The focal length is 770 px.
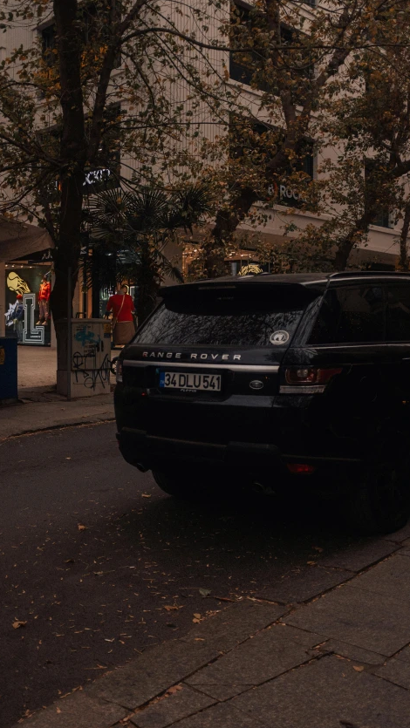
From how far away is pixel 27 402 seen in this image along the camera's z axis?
12093 mm

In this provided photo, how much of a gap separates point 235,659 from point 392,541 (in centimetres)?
201

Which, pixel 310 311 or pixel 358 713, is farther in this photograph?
pixel 310 311

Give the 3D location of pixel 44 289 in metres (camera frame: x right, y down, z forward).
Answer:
(-6.02, -2.79, 29.10)

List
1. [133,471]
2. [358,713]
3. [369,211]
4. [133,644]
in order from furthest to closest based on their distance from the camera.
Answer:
[369,211] → [133,471] → [133,644] → [358,713]

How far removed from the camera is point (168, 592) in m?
4.08

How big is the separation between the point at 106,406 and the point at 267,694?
9.05 meters

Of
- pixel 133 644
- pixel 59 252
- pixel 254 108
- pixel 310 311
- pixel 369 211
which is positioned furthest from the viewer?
pixel 254 108

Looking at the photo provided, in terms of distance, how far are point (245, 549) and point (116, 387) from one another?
1.48 meters

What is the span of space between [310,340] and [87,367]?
8677 mm

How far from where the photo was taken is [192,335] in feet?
16.3

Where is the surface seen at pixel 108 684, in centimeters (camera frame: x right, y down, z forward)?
(-38, 125, 302)

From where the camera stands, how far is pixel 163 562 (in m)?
4.53

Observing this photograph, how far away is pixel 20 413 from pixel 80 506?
17.7ft

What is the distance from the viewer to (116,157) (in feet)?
58.7

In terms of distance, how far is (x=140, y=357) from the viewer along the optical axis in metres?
5.14

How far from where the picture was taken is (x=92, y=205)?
14048mm

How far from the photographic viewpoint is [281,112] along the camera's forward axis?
18583mm

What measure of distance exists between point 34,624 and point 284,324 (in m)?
2.17

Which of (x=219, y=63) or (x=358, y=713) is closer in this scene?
(x=358, y=713)

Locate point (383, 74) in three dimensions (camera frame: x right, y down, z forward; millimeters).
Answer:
(4171, -6772, 18077)

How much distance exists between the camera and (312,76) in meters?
15.2
